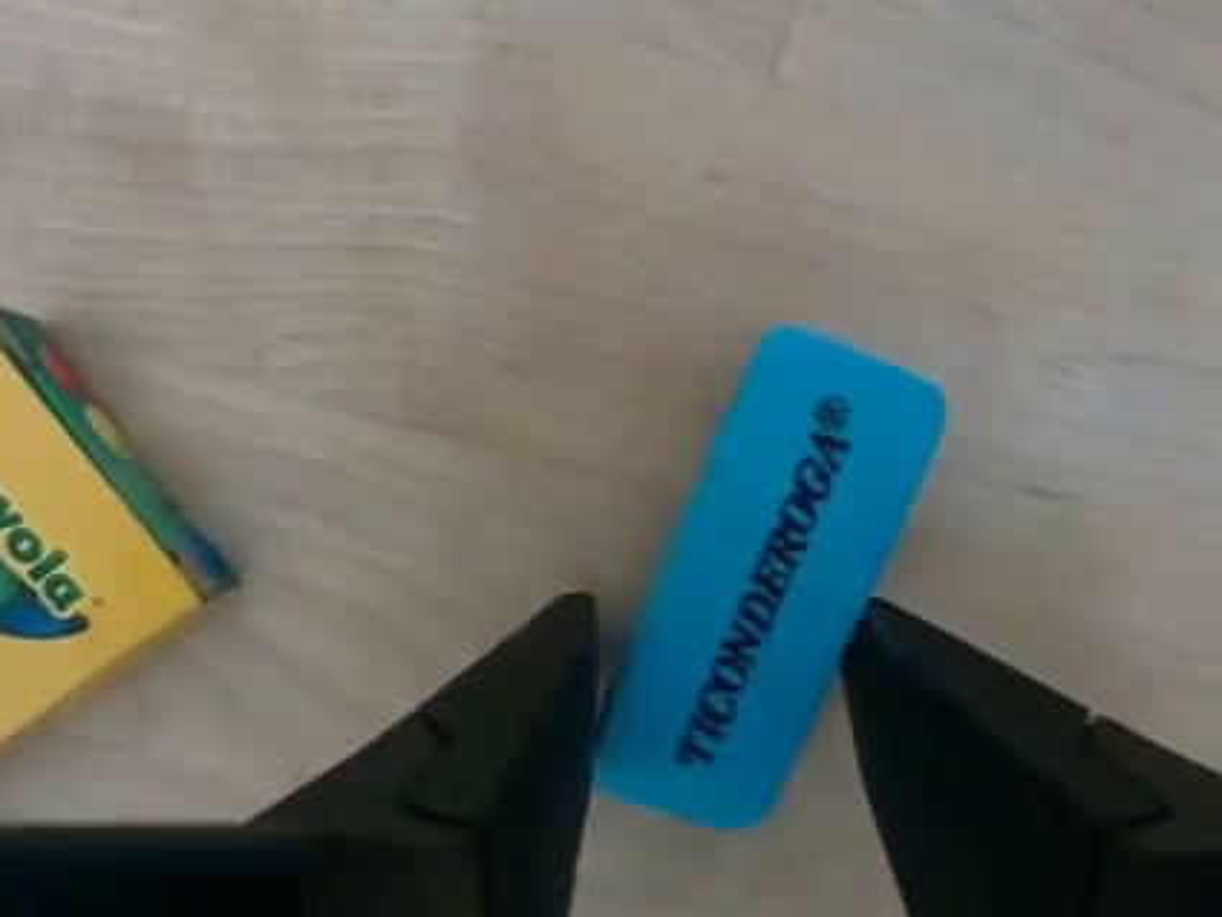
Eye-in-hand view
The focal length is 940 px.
The blue eraser seen at (825, 445), length end to end?
1: 10 centimetres
2: 5 centimetres
Answer: 2: 5 centimetres
For a two-finger grasp, how wide is the blue eraser seen at (825, 445)?
1: 4 centimetres
2: 2 centimetres
Answer: 2: 2 centimetres
Compute the depth of the blue eraser seen at (825, 445) in camera coordinates.
1: 2 centimetres
2: 9 centimetres
3: 5 centimetres
4: 1 centimetre
Answer: 2: 9 centimetres
